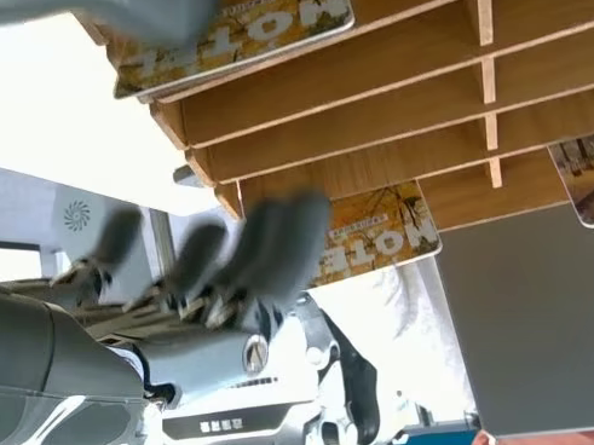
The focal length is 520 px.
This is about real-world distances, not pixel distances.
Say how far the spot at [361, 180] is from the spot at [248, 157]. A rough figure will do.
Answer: About 0.05 m.
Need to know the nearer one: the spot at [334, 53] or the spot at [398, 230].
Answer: The spot at [334, 53].
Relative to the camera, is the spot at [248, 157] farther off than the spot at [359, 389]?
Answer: No.
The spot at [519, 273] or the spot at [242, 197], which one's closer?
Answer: The spot at [242, 197].
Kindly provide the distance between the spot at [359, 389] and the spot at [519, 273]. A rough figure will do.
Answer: About 1.71 m.
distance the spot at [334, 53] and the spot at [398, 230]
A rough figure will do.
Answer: About 0.07 m.
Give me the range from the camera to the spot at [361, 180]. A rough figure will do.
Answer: About 0.21 m.
